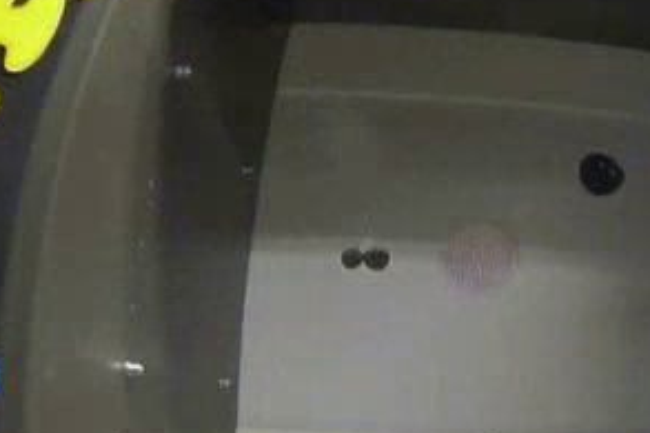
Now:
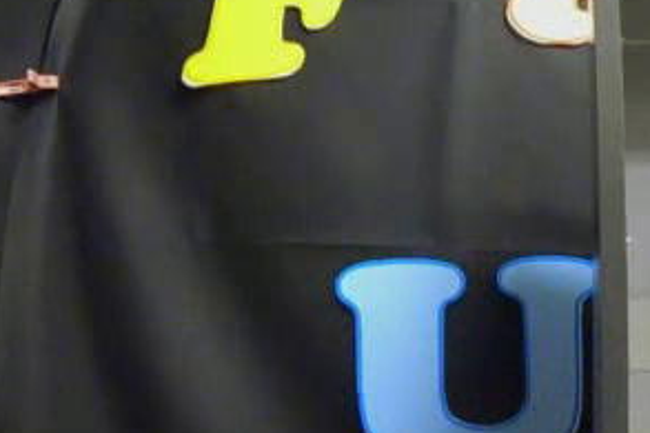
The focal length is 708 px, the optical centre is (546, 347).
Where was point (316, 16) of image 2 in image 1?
[19, 57]
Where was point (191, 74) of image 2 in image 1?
out of view
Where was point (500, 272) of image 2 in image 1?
hidden
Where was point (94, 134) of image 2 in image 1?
out of view
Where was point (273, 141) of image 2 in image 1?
out of view
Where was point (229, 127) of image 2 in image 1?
out of view
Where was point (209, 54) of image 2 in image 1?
out of view
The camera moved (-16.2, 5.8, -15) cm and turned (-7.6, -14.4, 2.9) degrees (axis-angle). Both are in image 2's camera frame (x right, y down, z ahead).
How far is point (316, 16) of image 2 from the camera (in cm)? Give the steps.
Same point in image 1: (19, 57)
Lens distortion: too large to triangulate
Estimated depth ~ 82.1 cm
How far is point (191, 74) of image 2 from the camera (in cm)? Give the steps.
Same point in image 1: out of view, so can't triangulate
Estimated depth ~ 81.5 cm
